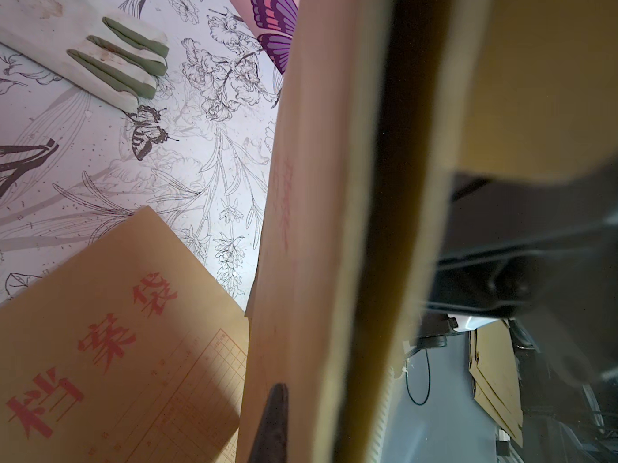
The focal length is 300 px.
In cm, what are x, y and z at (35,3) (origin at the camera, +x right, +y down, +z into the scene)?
(-30.4, -23.7, 31.4)

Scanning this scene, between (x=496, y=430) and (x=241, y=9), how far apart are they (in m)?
1.09

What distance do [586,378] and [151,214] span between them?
36.0 centimetres

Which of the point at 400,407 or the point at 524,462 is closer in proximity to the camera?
the point at 400,407

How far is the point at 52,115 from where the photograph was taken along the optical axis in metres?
0.29

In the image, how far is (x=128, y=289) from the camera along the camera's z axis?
28.9 cm

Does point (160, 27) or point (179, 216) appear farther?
point (160, 27)

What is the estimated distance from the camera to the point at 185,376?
0.30 metres

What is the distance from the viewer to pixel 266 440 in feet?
0.22

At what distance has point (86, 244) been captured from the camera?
0.911ft

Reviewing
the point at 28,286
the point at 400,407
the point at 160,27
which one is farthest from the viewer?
the point at 400,407

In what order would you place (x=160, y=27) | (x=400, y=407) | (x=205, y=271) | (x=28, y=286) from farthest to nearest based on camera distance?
(x=400, y=407), (x=160, y=27), (x=205, y=271), (x=28, y=286)

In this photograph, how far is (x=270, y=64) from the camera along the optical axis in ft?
2.03

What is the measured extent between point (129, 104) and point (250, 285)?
0.26 metres

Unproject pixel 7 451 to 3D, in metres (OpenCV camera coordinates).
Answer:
(-0.216, 0.148, 0.199)

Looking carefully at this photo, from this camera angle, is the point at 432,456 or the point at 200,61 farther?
the point at 432,456

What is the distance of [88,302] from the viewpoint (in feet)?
0.86

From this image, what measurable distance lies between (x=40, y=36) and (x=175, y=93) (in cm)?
14.9

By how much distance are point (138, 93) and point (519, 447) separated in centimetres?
109.0

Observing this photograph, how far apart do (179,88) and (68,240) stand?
0.26 meters

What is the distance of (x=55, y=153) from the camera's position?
0.28 metres

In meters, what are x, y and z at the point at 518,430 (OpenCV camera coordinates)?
(0.556, 0.497, 0.822)

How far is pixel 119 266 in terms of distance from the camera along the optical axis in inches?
11.42
